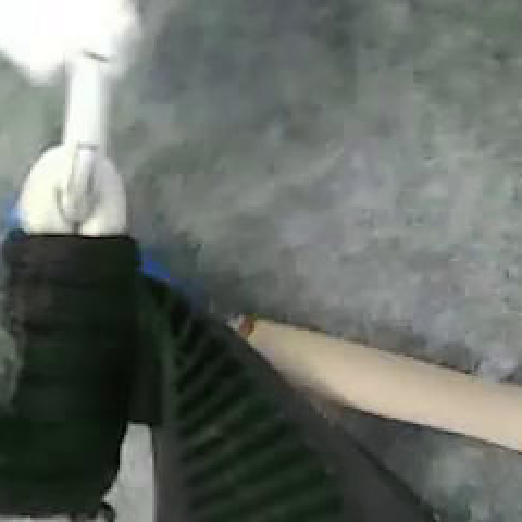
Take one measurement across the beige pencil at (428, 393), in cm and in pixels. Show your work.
True size: about 1.1 cm
Opposite edges: (420, 425), (436, 364)
Apparent size = sqrt((436 - 420)^2 + (425 - 364)^2) = 63 px
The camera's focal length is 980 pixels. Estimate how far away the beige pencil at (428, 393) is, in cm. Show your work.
Distance = focal length * true size / apparent size = 980 * 1.1 / 63 = 17.1 cm
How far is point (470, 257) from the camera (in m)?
0.170
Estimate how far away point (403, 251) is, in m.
0.170
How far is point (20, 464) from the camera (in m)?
0.116
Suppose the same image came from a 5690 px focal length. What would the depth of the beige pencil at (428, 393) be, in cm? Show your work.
Distance = focal length * true size / apparent size = 5690 * 1.1 / 63 = 99.3 cm
